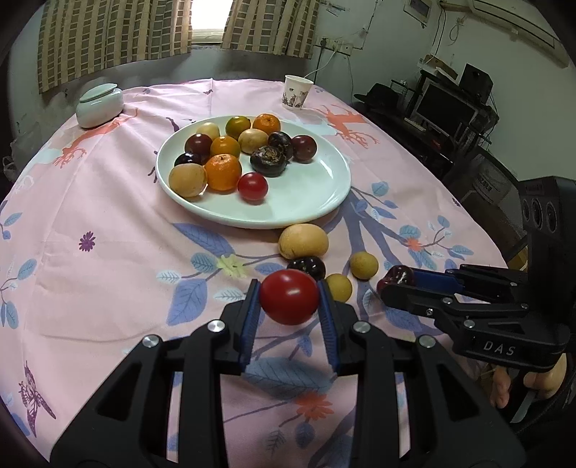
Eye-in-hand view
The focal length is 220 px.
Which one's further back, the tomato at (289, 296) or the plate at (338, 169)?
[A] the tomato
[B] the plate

B

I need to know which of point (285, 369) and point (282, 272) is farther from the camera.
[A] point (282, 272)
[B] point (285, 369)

B

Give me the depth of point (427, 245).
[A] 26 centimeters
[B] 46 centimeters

A

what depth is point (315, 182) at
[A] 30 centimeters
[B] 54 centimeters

A

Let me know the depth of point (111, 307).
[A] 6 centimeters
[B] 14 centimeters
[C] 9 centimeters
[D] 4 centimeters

B

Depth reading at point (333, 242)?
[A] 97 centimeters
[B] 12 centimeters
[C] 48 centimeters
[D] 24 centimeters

D

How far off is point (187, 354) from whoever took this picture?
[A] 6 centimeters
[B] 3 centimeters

A

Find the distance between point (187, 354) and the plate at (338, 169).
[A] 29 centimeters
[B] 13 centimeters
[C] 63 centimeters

A

